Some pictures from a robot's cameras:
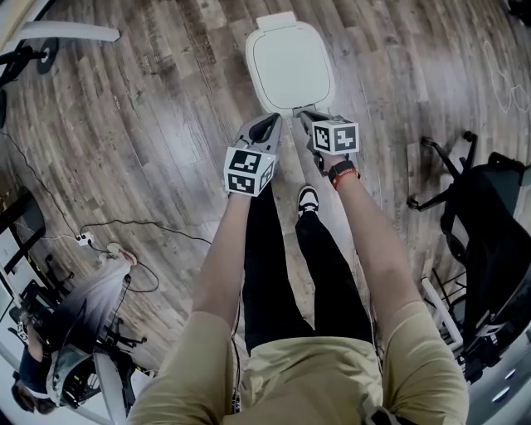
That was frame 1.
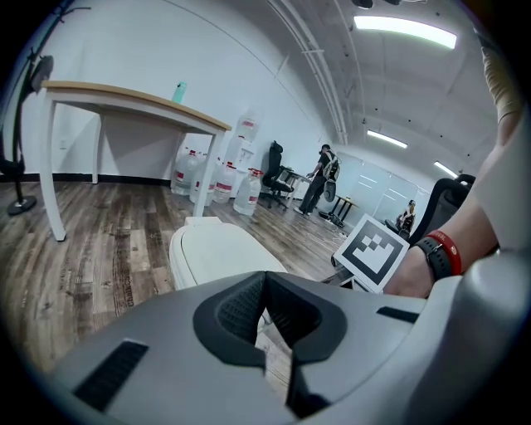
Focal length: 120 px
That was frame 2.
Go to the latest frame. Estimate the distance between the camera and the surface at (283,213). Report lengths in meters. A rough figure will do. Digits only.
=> 2.5
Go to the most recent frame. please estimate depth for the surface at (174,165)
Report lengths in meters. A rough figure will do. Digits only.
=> 1.4
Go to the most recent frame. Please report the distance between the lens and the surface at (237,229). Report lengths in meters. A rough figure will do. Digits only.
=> 0.4
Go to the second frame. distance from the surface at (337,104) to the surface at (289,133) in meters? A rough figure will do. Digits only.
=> 1.7
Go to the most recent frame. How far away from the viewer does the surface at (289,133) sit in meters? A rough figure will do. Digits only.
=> 2.8
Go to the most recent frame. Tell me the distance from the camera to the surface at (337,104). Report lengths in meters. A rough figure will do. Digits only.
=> 2.6
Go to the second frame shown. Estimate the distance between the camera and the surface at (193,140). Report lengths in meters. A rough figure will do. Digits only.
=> 1.5
